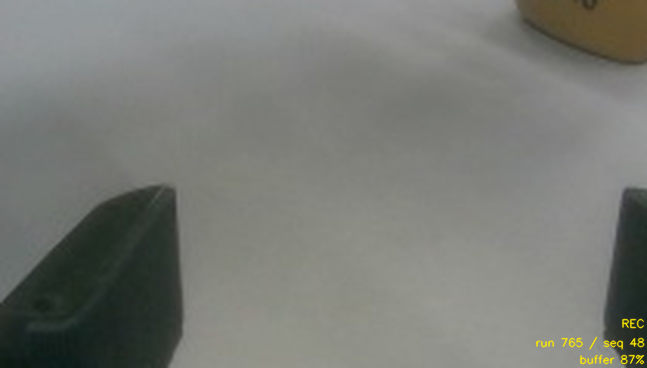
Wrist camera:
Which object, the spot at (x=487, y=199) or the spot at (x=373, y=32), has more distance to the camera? Of the spot at (x=487, y=199) and the spot at (x=373, y=32), the camera is farther from the spot at (x=373, y=32).
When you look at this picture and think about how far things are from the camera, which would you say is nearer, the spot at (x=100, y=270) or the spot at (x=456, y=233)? Weighing the spot at (x=100, y=270) against the spot at (x=456, y=233) for camera distance, the nearer is the spot at (x=100, y=270).
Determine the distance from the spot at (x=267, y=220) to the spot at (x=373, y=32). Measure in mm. Measured point to point, the spot at (x=267, y=220) and the spot at (x=373, y=32) are 134 millimeters apart.
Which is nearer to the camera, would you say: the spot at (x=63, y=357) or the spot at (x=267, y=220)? Between the spot at (x=267, y=220) and the spot at (x=63, y=357), the nearer to the camera turns out to be the spot at (x=63, y=357).
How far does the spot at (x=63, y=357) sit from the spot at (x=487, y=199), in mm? The distance of the spot at (x=487, y=199) from the spot at (x=63, y=357) is about 201 millimeters.
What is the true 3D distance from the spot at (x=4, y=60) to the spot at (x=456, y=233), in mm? The direct distance between the spot at (x=4, y=60) and the spot at (x=456, y=233) works out to 269 millimeters.
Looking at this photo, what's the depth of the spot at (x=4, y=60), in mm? The distance between the lens and the spot at (x=4, y=60) is 367 millimeters.
